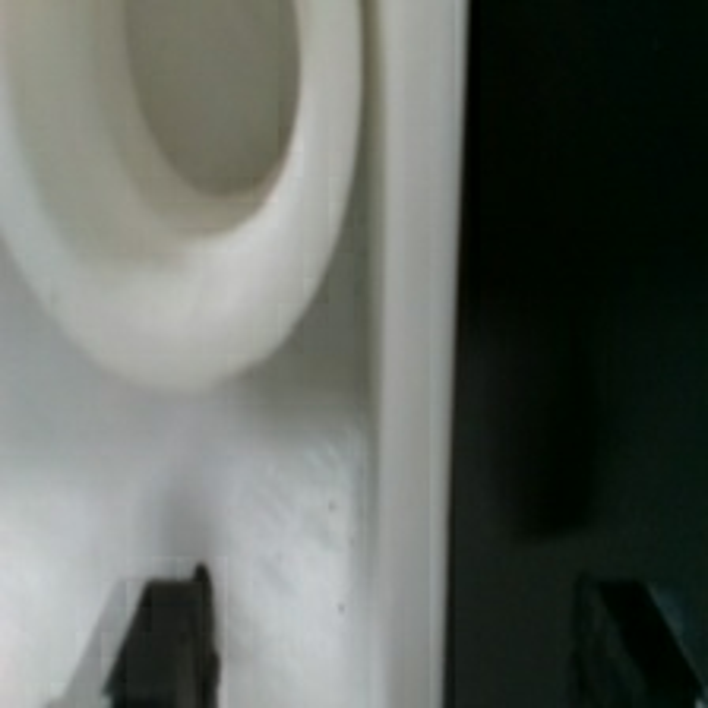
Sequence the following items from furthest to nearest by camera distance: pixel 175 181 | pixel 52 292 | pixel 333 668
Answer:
pixel 333 668, pixel 175 181, pixel 52 292

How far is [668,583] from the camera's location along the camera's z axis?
9.7cm

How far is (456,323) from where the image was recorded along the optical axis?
0.268 feet

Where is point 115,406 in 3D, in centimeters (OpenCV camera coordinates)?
(-3.7, 0.5, 7.7)

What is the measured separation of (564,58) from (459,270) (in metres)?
0.023

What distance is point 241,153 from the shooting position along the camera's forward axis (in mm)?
71

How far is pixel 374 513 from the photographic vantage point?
85mm

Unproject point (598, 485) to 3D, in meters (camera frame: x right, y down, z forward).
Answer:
(0.043, 0.014, 0.091)

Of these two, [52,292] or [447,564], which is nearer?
[52,292]

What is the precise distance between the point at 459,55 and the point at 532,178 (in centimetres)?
1.6

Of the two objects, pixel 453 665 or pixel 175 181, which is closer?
pixel 175 181

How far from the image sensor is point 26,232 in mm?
47

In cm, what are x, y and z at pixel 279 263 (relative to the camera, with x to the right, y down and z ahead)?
(-0.8, -0.5, 5.2)

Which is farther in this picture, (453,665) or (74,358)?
(453,665)

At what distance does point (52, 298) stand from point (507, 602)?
0.080m

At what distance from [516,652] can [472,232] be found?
50 mm

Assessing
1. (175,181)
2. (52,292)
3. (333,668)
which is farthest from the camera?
(333,668)

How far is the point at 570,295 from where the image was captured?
0.268 feet

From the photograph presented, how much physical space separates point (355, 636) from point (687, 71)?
0.074m

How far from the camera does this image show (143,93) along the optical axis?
0.068 meters

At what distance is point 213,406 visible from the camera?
78 millimetres

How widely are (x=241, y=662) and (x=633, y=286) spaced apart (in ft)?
0.249

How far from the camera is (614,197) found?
7.9 centimetres
